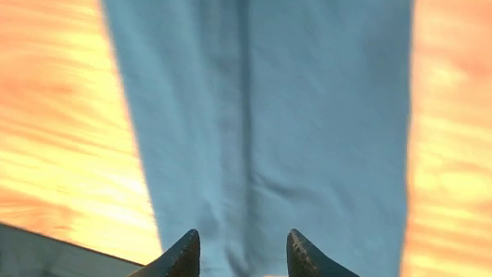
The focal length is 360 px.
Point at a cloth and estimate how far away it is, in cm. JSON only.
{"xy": [264, 72], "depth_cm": 24.9}
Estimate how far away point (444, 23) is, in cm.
21.0
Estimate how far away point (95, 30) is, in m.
0.263
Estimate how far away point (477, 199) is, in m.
0.258
